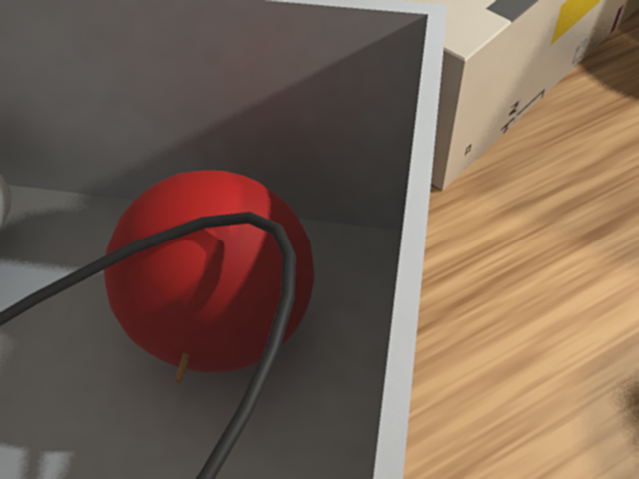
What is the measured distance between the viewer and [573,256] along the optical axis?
0.339 m

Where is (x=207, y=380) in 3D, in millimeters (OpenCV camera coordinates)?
(-45, 56, 302)

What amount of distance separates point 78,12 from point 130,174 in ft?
0.285

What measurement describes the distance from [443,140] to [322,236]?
6.9 centimetres

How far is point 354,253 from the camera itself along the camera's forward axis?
33.8 cm

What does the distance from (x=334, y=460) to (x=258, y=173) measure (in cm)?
12.5

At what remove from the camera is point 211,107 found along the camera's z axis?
0.303m

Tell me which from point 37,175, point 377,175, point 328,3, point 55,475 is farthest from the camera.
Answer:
point 37,175

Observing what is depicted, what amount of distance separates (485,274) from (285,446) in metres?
0.117

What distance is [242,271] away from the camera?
0.251 meters

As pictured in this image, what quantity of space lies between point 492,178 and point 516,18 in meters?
0.081

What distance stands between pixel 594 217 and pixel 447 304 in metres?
0.087

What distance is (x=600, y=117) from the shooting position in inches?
15.46

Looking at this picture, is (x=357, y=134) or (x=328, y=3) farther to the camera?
(x=357, y=134)

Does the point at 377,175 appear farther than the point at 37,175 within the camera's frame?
No

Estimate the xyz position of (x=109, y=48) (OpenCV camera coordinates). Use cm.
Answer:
(-7.9, -7.2, 28.7)

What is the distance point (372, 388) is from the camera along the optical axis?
0.299 meters

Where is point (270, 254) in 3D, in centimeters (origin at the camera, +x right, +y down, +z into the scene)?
(-1.7, 0.5, 25.7)

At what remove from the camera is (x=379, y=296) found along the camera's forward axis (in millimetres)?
325

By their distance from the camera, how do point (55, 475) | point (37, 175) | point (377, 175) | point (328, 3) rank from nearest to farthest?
point (328, 3) → point (55, 475) → point (377, 175) → point (37, 175)

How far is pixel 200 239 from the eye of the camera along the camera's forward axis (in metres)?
0.250

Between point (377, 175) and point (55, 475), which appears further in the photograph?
point (377, 175)

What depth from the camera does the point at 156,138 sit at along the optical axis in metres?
0.323
